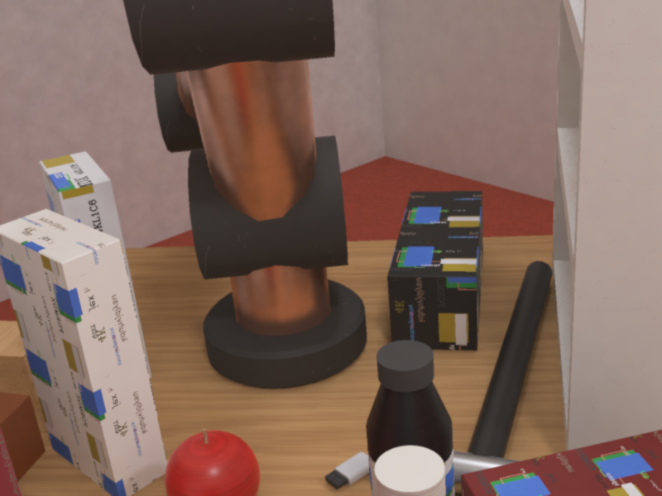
The box at (438,270) lies at roughly 69.7 cm from the camera.
Checking the bottle at (409,407) against the plug at (349,471), the farther from the camera turns out to be the plug.
The image puts the point at (278,37) at a depth of 49.4 cm.
The range from the camera to the point at (332,207) is 63.9 cm.
distance from the plug at (349,471) to the bottle at (409,407) is roughly 15.4 cm
Seen from the camera, the point at (333,236) lies at a depth of 64.8 cm.
Relative to the camera, the point at (640,126) sits at a depth of 45.7 cm.
